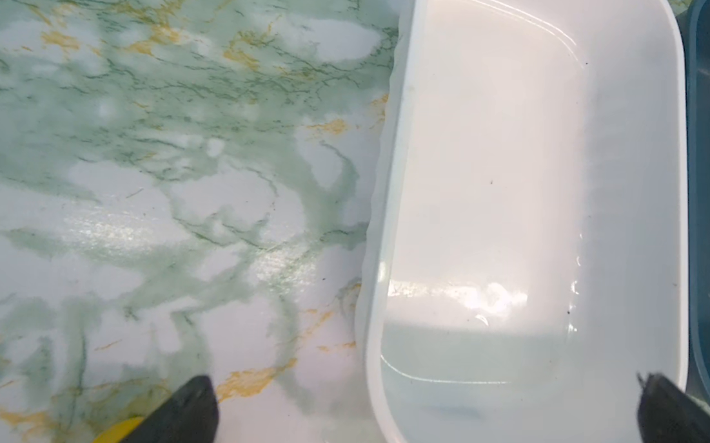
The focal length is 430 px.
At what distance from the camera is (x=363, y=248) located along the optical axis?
231 mm

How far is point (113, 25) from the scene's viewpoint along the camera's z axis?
0.206 metres

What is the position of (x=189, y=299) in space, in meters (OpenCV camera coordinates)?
(-0.070, 0.029, 0.212)

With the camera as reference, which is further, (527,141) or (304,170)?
(527,141)

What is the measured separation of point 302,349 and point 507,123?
0.535 ft

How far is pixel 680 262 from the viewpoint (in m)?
0.202

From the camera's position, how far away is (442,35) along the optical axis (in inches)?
9.45

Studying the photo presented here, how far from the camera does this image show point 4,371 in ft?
0.648

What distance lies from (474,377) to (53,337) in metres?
0.190

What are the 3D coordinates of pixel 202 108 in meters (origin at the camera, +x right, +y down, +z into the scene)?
(-0.071, -0.052, 0.214)

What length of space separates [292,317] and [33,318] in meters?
0.098

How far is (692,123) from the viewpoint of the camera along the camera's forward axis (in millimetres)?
207

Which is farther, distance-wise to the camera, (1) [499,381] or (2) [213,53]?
(1) [499,381]

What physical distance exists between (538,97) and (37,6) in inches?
10.20

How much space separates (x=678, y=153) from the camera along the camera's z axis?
0.205 m

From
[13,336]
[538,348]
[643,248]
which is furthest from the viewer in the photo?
[538,348]

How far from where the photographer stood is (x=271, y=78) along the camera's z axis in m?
0.222

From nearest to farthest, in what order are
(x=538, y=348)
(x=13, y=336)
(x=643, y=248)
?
(x=13, y=336) → (x=643, y=248) → (x=538, y=348)

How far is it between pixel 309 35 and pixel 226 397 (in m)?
0.167

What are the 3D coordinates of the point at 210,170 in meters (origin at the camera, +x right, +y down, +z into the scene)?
(-0.065, -0.024, 0.215)

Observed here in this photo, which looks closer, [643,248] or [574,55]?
[643,248]

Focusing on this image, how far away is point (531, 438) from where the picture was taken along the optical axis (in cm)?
20.7

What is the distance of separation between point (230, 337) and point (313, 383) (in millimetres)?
44
